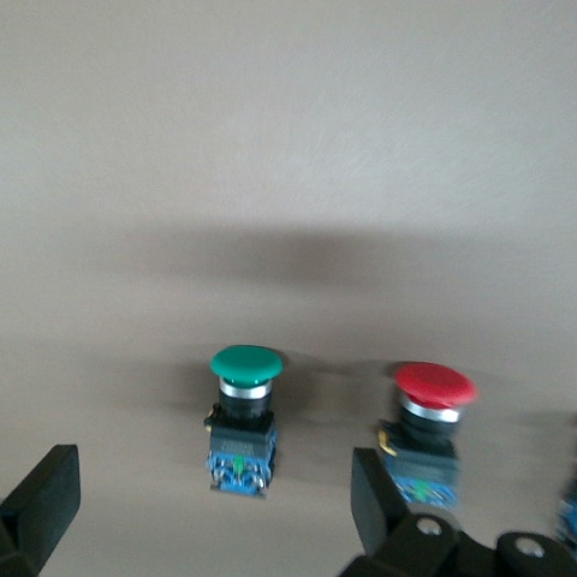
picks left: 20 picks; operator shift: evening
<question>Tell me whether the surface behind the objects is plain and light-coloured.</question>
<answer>Yes, it is.</answer>
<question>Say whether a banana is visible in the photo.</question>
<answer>No, there is no banana in the photo.</answer>
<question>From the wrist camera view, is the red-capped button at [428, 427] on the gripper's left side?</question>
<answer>no</answer>
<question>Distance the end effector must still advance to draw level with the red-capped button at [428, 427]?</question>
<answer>6.7 cm</answer>
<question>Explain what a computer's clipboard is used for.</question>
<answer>It temporarily holds copied or cut content so that it can be pasted somewhere else.</answer>
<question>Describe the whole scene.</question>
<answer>Two push buttons with wide rounded caps, one green and one red, stand on a plain pale surface, each with a dark and blue base. Black gripper jaws reach in from the bottom of the view, and part of another blue and dark object shows at the right edge. Soft shadows fall across the surface.</answer>
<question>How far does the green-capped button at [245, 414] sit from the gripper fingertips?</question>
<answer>8.8 cm</answer>
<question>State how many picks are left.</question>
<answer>20 picks</answer>
